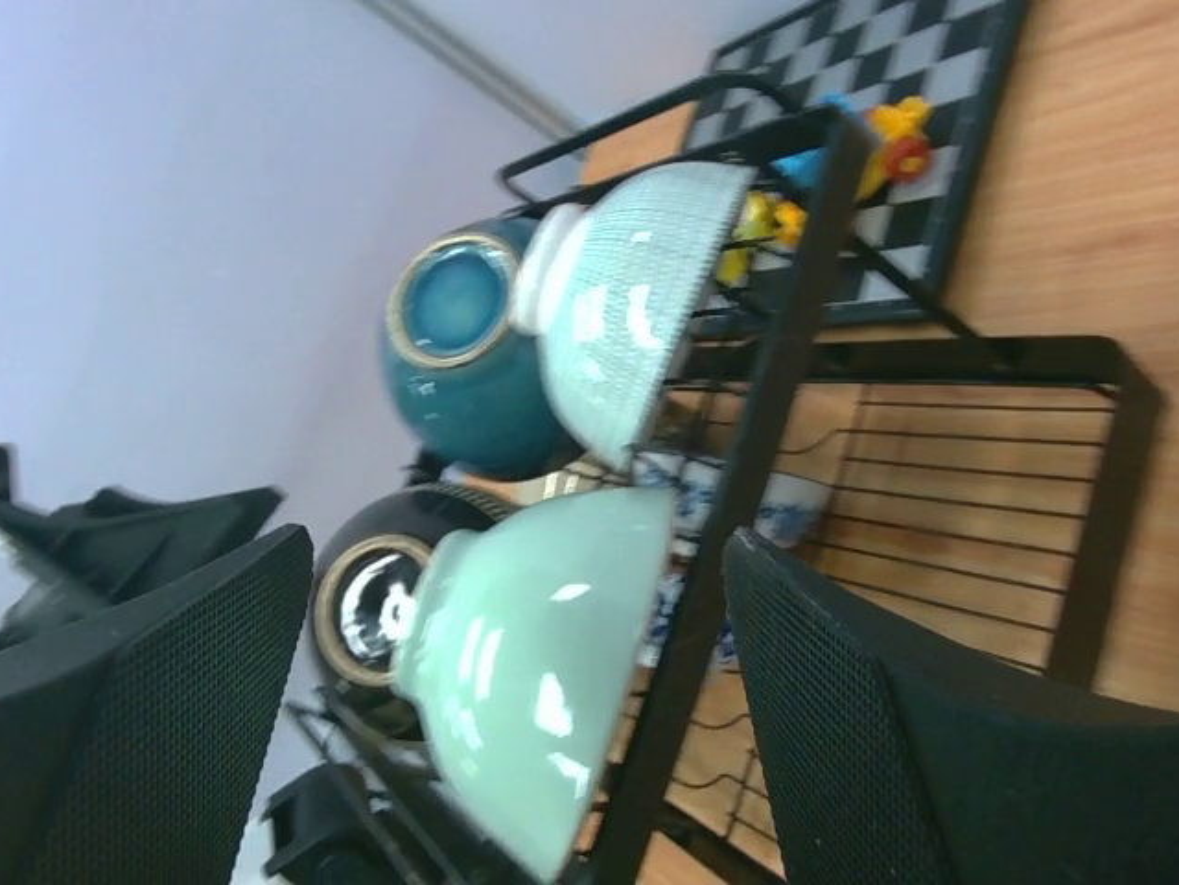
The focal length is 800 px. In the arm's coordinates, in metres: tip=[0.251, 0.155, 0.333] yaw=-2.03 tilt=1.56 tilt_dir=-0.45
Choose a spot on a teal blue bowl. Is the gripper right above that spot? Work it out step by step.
Teal blue bowl: at (459, 360)
Going straight down, the gripper lands at: (1154, 821)
Gap right in the image: about -0.090 m
Gap up in the image: about 0.139 m
Image right, in the arm's axes = (cos(yaw), sin(yaw)) = (cos(-2.03), sin(-2.03)) = (-0.443, -0.896)
Image up, in the arm's axes = (-sin(yaw), cos(yaw)) = (0.896, -0.443)
Move = gap right * image right + gap up * image up = -0.090 * (-0.443, -0.896) + 0.139 * (0.896, -0.443) = (0.164, 0.019) m
Target = tip + move = (0.251, 0.155) + (0.164, 0.019) = (0.415, 0.174) m
Length of the move = sqrt(0.164^2 + 0.019^2) = 0.165 m
Lined up (within 0.02 m)? 0.165 >= 0.02, so no
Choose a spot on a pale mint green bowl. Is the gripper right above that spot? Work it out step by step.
Pale mint green bowl: at (513, 659)
Going straight down, the gripper lands at: (1154, 821)
Gap right in the image: about -0.051 m
Gap up in the image: about 0.004 m
Image right, in the arm's axes = (cos(yaw), sin(yaw)) = (cos(-2.03), sin(-2.03)) = (-0.443, -0.896)
Image up, in the arm's axes = (-sin(yaw), cos(yaw)) = (0.896, -0.443)
Move = gap right * image right + gap up * image up = -0.051 * (-0.443, -0.896) + 0.004 * (0.896, -0.443) = (0.026, 0.044) m
Target = tip + move = (0.251, 0.155) + (0.026, 0.044) = (0.277, 0.199) m
Length of the move = sqrt(0.026^2 + 0.044^2) = 0.051 m
Lined up (within 0.02 m)? 0.051 >= 0.02, so no
